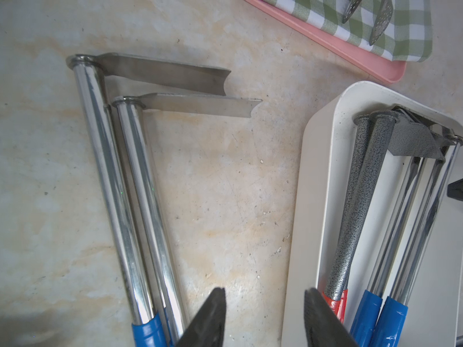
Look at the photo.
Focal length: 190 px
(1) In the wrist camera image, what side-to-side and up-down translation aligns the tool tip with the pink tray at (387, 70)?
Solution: Approximately 21.6 cm right and 9.4 cm up.
